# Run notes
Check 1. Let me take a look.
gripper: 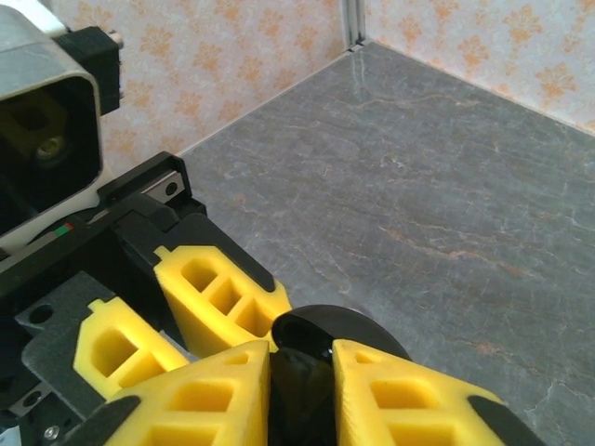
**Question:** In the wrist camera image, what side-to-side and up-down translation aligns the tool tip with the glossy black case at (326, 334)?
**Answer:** That's 0.6 cm right and 0.8 cm up.

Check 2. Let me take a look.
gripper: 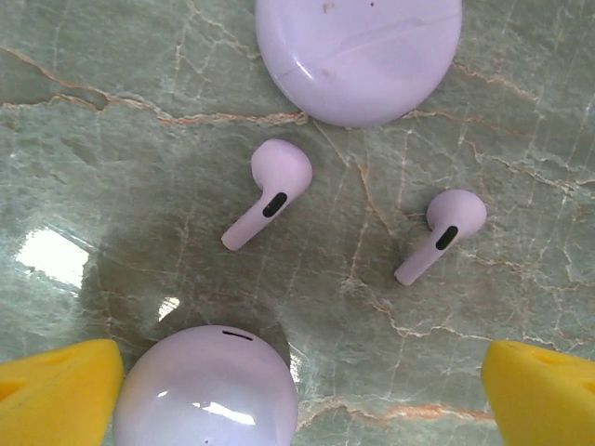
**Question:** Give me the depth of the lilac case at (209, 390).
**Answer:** Estimated at 9.4 cm.

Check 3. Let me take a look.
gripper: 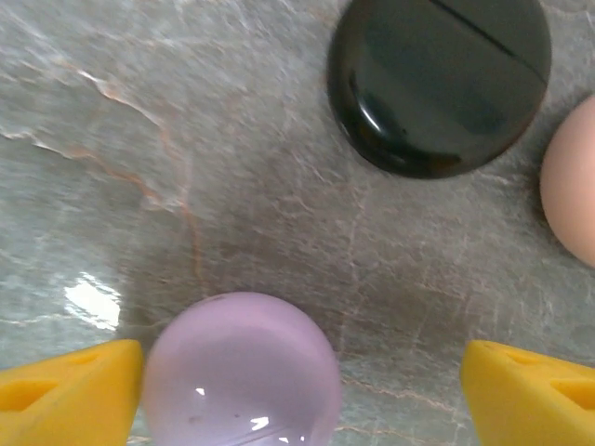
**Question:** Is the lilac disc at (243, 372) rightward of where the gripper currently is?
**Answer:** no

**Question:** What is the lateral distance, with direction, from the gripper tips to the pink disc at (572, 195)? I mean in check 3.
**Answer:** Something like 6.3 cm right.

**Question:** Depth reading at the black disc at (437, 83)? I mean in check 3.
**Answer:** Its depth is about 7.5 cm.

